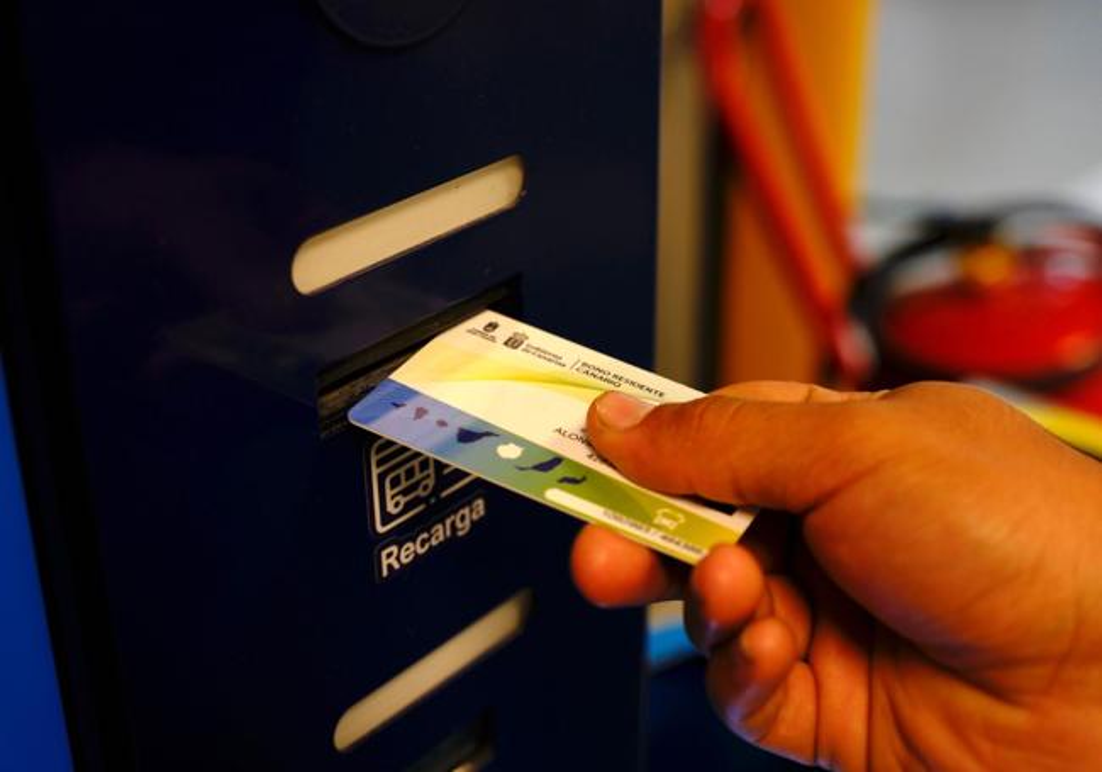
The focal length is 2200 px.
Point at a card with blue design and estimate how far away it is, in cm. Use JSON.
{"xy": [536, 426], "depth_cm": 47.6}
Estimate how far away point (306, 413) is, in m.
0.45
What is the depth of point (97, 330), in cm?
40.3
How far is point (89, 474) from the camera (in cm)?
40.9
